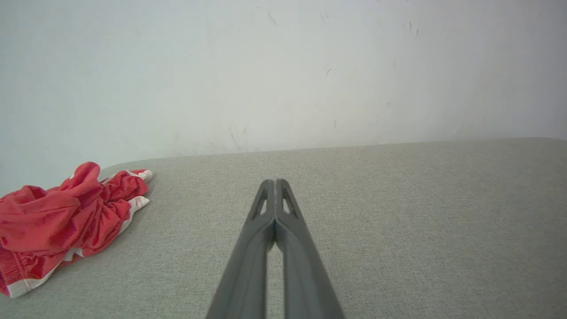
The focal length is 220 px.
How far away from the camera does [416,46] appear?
44.4 cm

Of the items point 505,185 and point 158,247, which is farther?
point 505,185

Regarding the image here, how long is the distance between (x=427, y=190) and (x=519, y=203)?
120mm

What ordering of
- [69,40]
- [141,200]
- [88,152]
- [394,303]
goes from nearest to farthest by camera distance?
[394,303], [141,200], [69,40], [88,152]

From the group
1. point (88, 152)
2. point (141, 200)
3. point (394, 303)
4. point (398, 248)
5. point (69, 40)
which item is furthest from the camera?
point (88, 152)

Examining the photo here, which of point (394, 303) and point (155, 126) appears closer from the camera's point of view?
point (394, 303)

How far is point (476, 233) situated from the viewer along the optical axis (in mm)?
242

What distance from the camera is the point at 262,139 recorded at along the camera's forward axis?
563 mm

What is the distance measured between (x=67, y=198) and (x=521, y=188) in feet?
1.930

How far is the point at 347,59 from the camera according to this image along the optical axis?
45.8cm

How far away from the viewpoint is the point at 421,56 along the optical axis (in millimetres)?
457

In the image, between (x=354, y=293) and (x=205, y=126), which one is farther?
(x=205, y=126)

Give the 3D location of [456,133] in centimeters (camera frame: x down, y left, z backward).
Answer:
(-5.6, -47.0, -57.0)

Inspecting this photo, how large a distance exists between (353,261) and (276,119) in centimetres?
37.9

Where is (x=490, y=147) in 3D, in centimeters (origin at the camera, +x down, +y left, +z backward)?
(-1.4, -41.9, -41.9)

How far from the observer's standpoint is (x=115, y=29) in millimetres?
411

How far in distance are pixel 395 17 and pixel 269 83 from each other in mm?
281

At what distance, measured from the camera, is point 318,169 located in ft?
1.198

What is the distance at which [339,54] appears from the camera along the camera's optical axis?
45.2cm

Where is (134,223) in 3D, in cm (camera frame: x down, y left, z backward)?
(9.2, 19.3, -28.2)

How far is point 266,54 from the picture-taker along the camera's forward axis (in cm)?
44.8

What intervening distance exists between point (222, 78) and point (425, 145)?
1.459 ft

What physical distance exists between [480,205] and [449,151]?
6.21 inches
